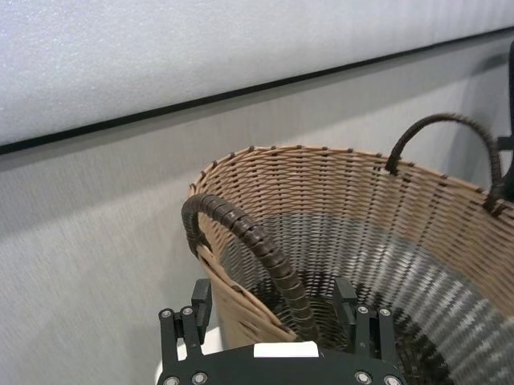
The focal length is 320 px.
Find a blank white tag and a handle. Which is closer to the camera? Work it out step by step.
Blank white tag: pixel (283, 349), depth: about 11.0 cm
Handle: pixel (220, 210), depth: about 17.6 cm
Compare the depths: 11.0 < 17.6
Answer: blank white tag
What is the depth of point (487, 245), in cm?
37.2
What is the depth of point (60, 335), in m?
0.523
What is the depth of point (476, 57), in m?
0.991
